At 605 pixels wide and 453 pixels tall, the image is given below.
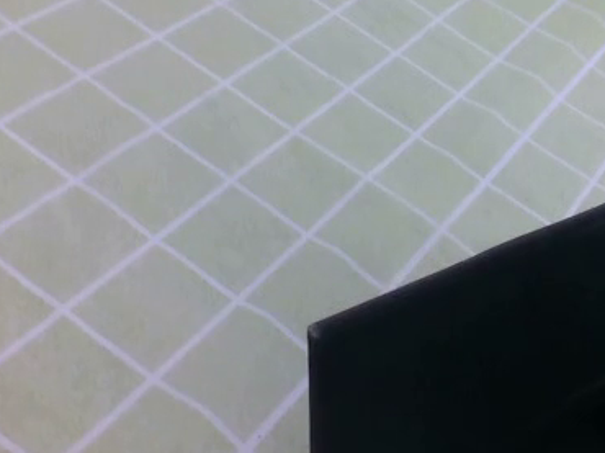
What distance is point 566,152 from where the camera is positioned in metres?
0.476

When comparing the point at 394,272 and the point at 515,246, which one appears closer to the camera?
the point at 515,246

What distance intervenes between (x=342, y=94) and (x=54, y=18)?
5.20 inches

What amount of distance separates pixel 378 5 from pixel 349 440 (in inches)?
12.02

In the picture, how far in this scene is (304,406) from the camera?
0.337m

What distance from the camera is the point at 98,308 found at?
0.342 m

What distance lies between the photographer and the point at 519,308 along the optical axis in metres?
0.296

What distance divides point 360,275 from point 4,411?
0.463ft

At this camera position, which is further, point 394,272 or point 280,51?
point 280,51

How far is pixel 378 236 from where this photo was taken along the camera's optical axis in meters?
0.401

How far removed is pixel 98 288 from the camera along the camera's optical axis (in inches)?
13.65

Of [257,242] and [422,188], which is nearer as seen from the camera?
[257,242]

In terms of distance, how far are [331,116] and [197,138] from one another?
67 millimetres

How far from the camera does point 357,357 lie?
26.0cm

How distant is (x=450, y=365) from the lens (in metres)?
0.286

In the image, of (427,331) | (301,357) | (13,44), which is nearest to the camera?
(427,331)

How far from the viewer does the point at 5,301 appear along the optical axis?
0.334 meters

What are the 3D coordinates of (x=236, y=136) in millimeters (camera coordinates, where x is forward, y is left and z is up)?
(419, 28, 38)

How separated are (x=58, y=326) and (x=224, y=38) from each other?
0.184 m

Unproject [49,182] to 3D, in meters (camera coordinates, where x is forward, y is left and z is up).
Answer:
(0.374, 0.094, 0.017)

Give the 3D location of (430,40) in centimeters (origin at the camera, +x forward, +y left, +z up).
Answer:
(51.1, -6.7, 9.8)

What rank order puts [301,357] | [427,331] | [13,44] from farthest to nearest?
[13,44], [301,357], [427,331]
